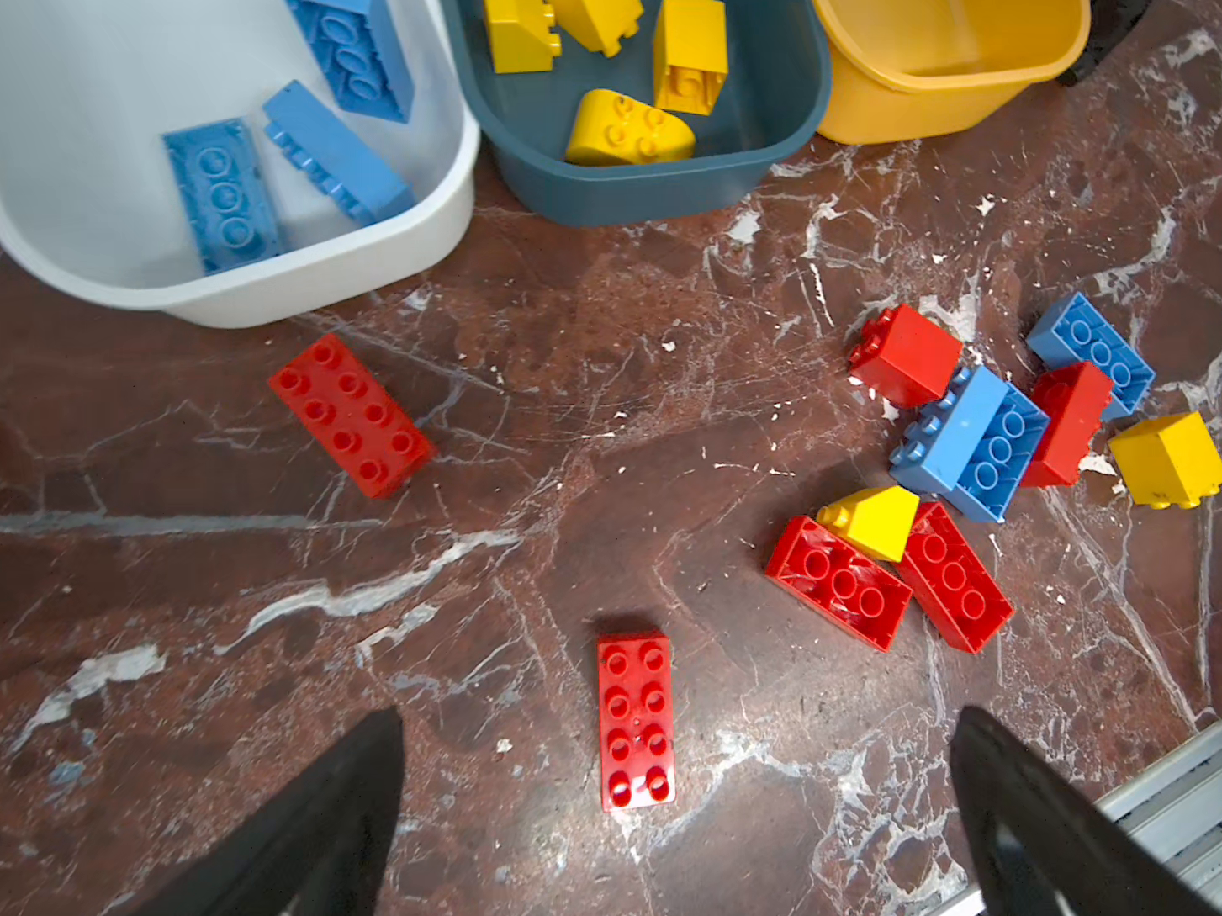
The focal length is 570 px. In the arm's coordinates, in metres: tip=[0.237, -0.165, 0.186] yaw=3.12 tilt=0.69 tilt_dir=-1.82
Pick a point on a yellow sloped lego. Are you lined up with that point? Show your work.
Yellow sloped lego: at (1170, 462)
Where the gripper would land if lowered vertically: (599, 618)
Offset right in the image ≈ 0.305 m
Offset up in the image ≈ 0.071 m
Image right, in the arm's axes = (cos(yaw), sin(yaw)) = (cos(3.12), sin(3.12)) = (-1.000, 0.022)
Image up, in the arm's axes = (-sin(yaw), cos(yaw)) = (-0.022, -1.000)
Move = offset right * image right + offset up * image up = 0.305 * (-1.000, 0.022) + 0.071 * (-0.022, -1.000) = (-0.307, -0.064) m
Target = tip + move = (0.237, -0.165) + (-0.307, -0.064) = (-0.070, -0.229) m
Length of the move = sqrt((-0.307)^2 + (-0.064)^2) = 0.314 m
Lined up (within 0.02 m)? 0.314 >= 0.02, so no
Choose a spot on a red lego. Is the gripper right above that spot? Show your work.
Red lego: at (340, 403)
Where the gripper would land if lowered vertically: (599, 618)
Offset right in the image ≈ -0.113 m
Offset up in the image ≈ 0.087 m
Image right, in the arm's axes = (cos(yaw), sin(yaw)) = (cos(3.12), sin(3.12)) = (-1.000, 0.022)
Image up, in the arm's axes = (-sin(yaw), cos(yaw)) = (-0.022, -1.000)
Move = offset right * image right + offset up * image up = -0.113 * (-1.000, 0.022) + 0.087 * (-0.022, -1.000) = (0.111, -0.089) m
Target = tip + move = (0.237, -0.165) + (0.111, -0.089) = (0.348, -0.254) m
Length of the move = sqrt(0.111^2 + (-0.089)^2) = 0.142 m
Lined up (within 0.02 m)? 0.142 >= 0.02, so no
